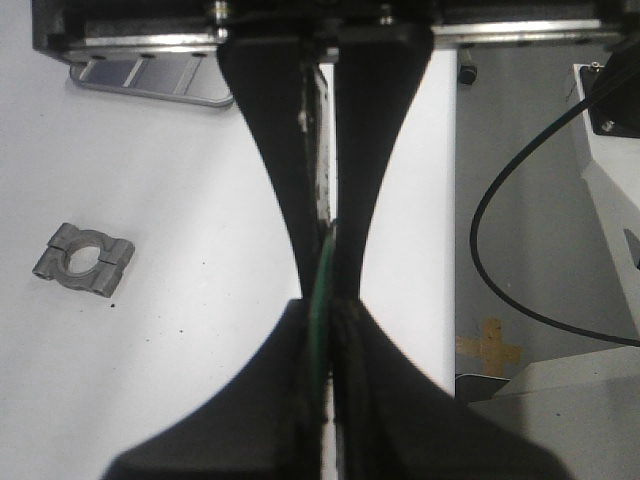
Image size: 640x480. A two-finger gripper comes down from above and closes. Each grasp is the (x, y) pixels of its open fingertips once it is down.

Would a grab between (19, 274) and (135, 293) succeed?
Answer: Yes

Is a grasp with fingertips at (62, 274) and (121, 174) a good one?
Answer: No

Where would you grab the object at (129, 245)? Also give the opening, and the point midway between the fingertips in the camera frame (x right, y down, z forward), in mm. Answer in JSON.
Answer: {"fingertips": [[62, 305], [110, 223]], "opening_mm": 63, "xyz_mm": [-154, 29, 326]}

